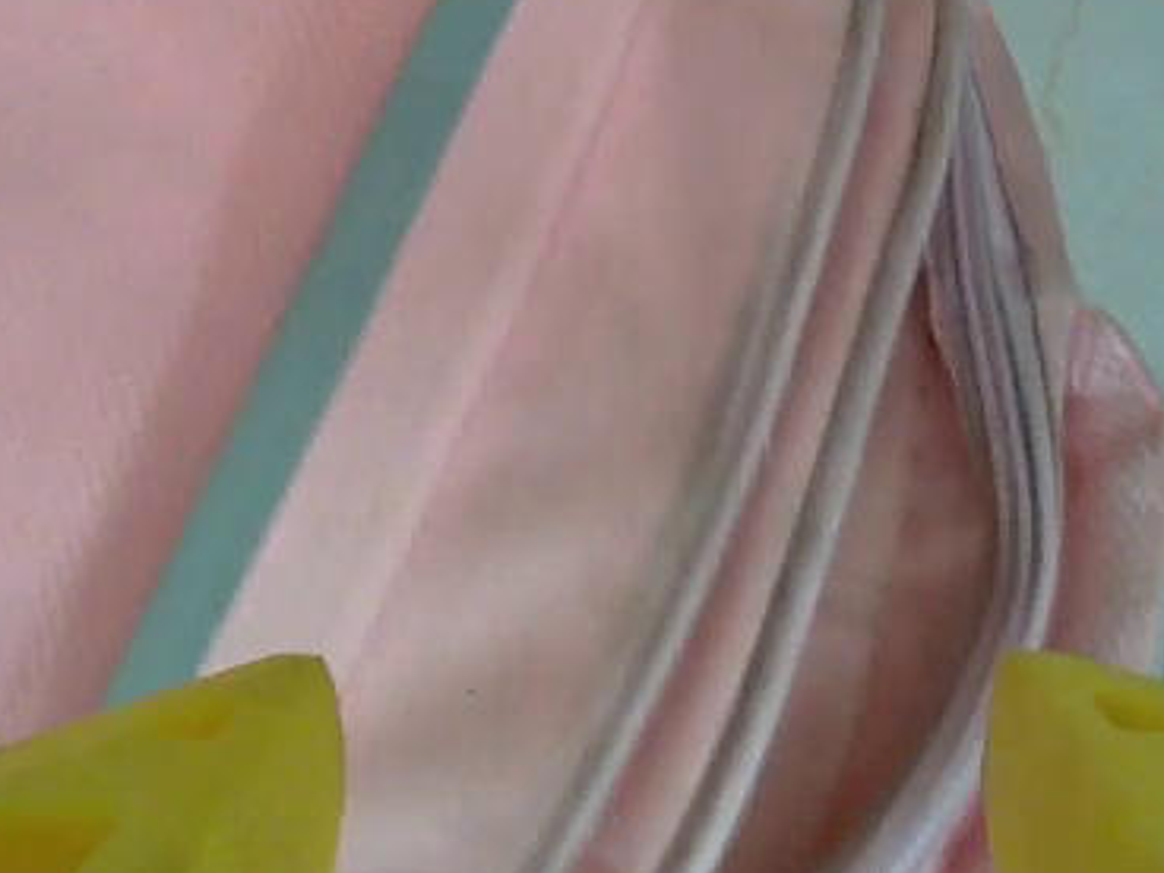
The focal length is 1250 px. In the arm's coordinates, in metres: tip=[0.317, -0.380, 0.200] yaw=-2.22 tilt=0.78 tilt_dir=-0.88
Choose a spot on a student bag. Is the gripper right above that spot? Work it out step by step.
Student bag: pixel (105, 229)
Spot straight below the gripper: (539, 694)
Gap right in the picture ~ -0.060 m
Gap up in the picture ~ 0.059 m
Picture right, in the arm's axes = (cos(yaw), sin(yaw)) = (cos(-2.22), sin(-2.22)) = (-0.605, -0.797)
Picture up, in the arm's axes = (-sin(yaw), cos(yaw)) = (0.797, -0.605)
Move = gap right * picture right + gap up * picture up = -0.060 * (-0.605, -0.797) + 0.059 * (0.797, -0.605) = (0.083, 0.012) m
Goal = tip + move = (0.317, -0.380) + (0.083, 0.012) = (0.400, -0.368) m
Length of the move = sqrt(0.083**2 + 0.012**2) = 0.084 m
Lined up (within 0.02 m)? 0.084 >= 0.02, so no
